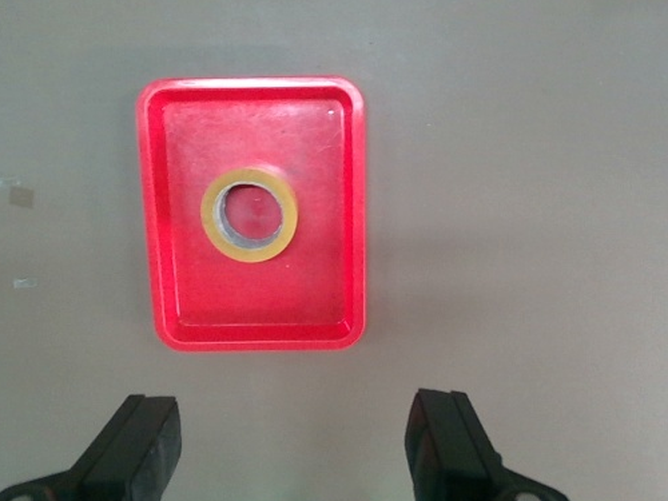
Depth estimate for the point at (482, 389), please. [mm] 699 mm
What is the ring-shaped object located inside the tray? It is a roll of tape.
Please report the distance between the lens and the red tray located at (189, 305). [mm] 670 mm
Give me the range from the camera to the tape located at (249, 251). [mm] 613 mm
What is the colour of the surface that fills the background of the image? Grey.
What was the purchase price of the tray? The photo cannot show its price.
